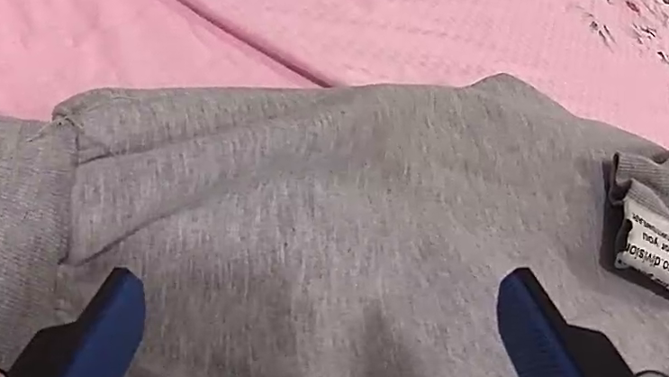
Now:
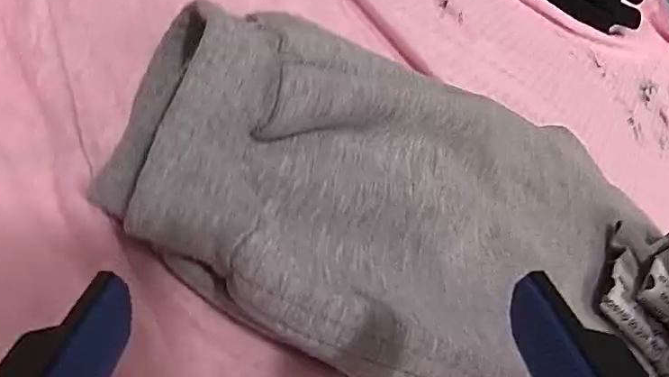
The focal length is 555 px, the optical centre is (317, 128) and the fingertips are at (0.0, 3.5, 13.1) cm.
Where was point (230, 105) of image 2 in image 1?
[16, 247]
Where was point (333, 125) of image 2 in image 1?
[156, 217]
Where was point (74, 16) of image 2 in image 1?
out of view
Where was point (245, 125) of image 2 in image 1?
[42, 261]
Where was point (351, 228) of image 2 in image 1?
[215, 326]
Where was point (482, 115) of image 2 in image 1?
[364, 118]
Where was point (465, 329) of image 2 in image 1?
out of view
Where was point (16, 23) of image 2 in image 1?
out of view
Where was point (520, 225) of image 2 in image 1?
[465, 223]
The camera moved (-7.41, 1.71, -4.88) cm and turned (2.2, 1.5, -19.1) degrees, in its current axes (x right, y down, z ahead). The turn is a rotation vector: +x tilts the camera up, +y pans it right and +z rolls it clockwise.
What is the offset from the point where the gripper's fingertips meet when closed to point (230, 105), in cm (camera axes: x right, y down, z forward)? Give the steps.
Same point in image 1: (16, 247)
Lens distortion: too large to triangulate
Depth by eye ≈ 19.6 cm
Right of the camera = (x − centre x) × depth ÷ focal length = (230 − 317) × 19.6 ÷ 555 = -3.1 cm
Down from the camera = (y − centre y) × depth ÷ focal length = (105 − 128) × 19.6 ÷ 555 = -0.8 cm
From the fingertips = (right, down, depth) − fingertips = (-3.1, -0.8, 19.6) − (0.0, 3.5, 13.1) = (-3.1, -4.3, 6.5) cm
Would the fingertips close on that exact spot? no
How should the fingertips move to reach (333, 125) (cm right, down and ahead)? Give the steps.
Same point in image 1: (156, 217)
Lens distortion: small
With the camera's turn undone = (156, 217) rotated by (-2.2, -1.5, 19.1) degrees = (115, 178)
Disparity in x = 115 − 333 = -218 px
Pixels from centre = 115 − 317 = -202 px
Depth = (focal length × move right − pixels from centre × move ahead) ÷ disparity = (555 × (-7.41) − (-202) × (-4.88)) ÷ (-218) = (-4112.55 − 985.76) ÷ (-218) = -5098.31 ÷ (-218) = 23.4 cm
Right of the camera = (x − centre x) × depth ÷ focal length = (333 − 317) × 23.4 ÷ 555 = 0.7 cm
Down from the camera = (y − centre y) × depth ÷ focal length = (125 − 128) × 23.4 ÷ 555 = -0.1 cm
From the fingertips = (right, down, depth) − fingertips = (0.7, -0.1, 23.4) − (0.0, 3.5, 13.1) = (0.7, -3.6, 10.3) cm
Would the fingertips close on that exact spot? no
